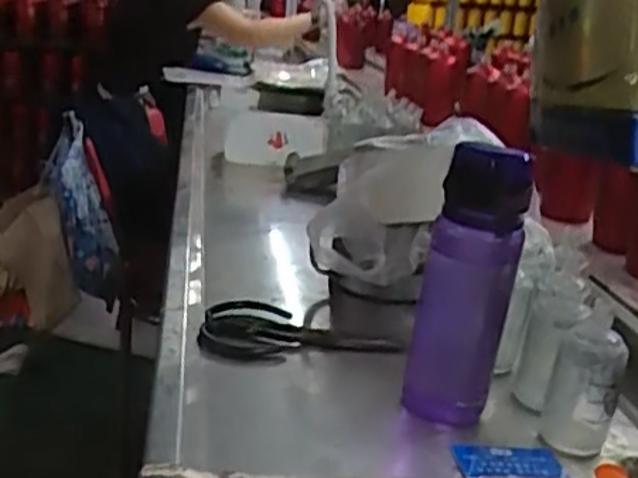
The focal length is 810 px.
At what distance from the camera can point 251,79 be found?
251.1 centimetres

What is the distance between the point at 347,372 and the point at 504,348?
0.155m

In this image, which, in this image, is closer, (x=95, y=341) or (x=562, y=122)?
(x=562, y=122)

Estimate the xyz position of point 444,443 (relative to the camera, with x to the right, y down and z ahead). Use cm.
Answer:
(10.2, 16.6, 66.6)

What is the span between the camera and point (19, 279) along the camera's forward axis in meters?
1.426

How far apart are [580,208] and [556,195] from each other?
1.91 inches

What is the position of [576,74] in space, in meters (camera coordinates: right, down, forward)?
(0.154, -0.099, 0.496)

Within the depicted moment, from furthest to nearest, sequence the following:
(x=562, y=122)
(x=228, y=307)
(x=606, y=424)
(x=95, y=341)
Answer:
(x=95, y=341), (x=228, y=307), (x=606, y=424), (x=562, y=122)

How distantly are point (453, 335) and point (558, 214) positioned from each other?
2.034ft

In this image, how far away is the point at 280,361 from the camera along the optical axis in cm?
76.9

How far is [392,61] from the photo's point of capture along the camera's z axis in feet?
7.412

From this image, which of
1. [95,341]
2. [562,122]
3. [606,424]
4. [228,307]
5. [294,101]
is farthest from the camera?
[294,101]

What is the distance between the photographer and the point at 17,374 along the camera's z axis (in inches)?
82.16

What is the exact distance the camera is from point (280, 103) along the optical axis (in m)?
2.612

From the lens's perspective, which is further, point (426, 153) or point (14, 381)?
point (14, 381)

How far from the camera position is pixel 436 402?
0.687 metres

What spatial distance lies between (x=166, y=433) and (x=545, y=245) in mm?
435

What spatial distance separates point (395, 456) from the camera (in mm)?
658

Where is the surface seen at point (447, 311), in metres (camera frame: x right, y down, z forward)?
(0.110, 0.062, 0.703)

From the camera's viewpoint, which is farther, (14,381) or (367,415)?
(14,381)

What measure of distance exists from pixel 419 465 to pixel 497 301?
144 millimetres

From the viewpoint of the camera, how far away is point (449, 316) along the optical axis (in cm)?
70.3

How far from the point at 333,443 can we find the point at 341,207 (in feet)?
0.840
